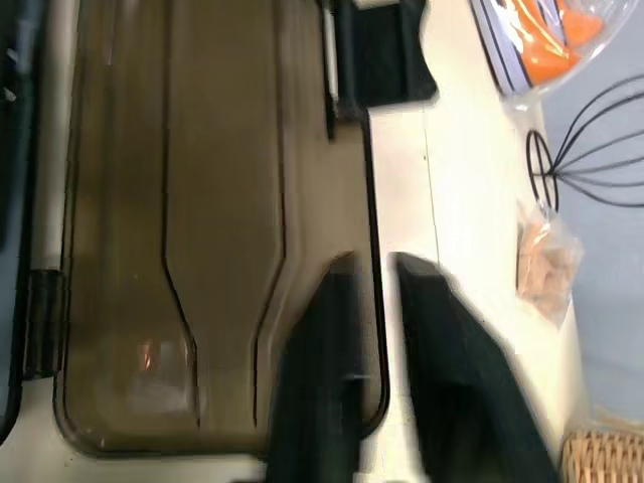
1. Is it more than 8.8 cm from the camera to the spot at (96,443)? (Y/N)
Y
2. What's the spatial distance between the spot at (556,36) and the spot at (96,443), in centimeters? No need to be exact.
52 cm
3. Guess how far the spot at (294,234) is from the lens. I need it in centimeters. No need to be exact.
13 cm
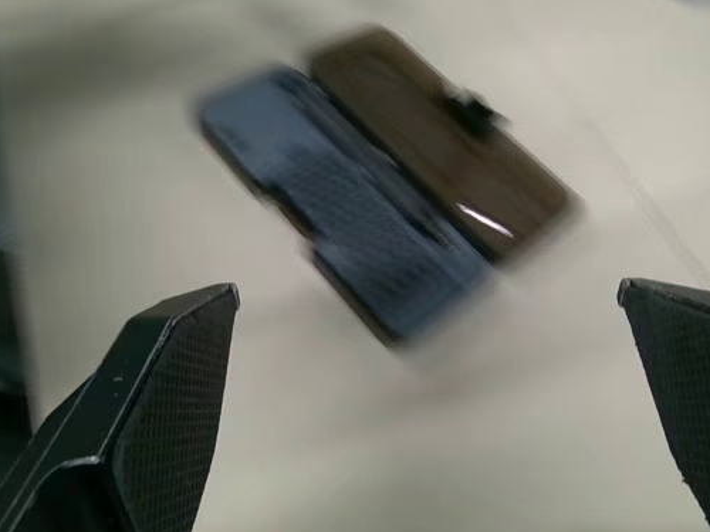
4. Is it more than 50 cm from the camera to the spot at (385,339)? (Y/N)
N
5. What's the spatial distance between the spot at (594,148) and the spot at (220,305), in centimeters? No need to be exact.
38 cm
6. Guess how far the spot at (337,121) is from the lens. I need it in centimeters. No need to be exact.
36 cm
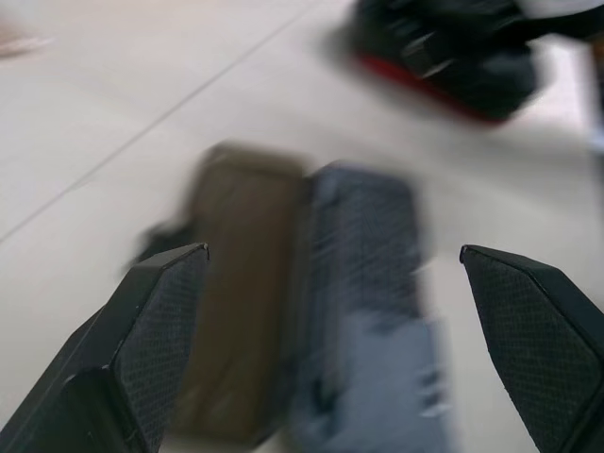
7. Is it more than 10 cm from the camera to the spot at (534,425)? (Y/N)
N
8. What's the spatial distance between the spot at (145,384) and the spot at (542,380), in centimeters? No need to be exact.
7 cm
9. Guess how far the spot at (344,251) is from the lens. I need it in centimeters. No need to be exact.
24 cm
